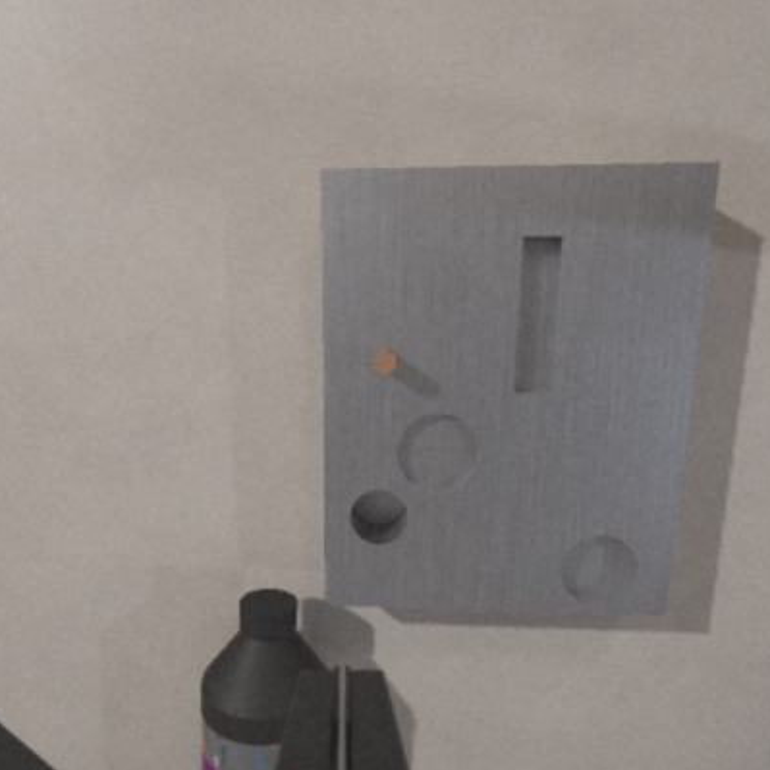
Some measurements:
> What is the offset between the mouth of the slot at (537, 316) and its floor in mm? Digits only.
11
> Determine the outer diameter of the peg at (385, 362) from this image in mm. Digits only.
9
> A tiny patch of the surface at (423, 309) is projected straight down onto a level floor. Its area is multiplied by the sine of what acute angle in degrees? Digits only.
90
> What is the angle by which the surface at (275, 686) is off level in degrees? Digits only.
41
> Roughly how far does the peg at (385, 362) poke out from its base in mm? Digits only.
20
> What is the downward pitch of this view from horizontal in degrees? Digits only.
84
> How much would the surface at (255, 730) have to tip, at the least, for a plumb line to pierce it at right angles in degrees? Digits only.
3
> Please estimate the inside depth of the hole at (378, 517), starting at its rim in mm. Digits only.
29
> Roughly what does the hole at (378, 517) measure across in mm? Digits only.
27
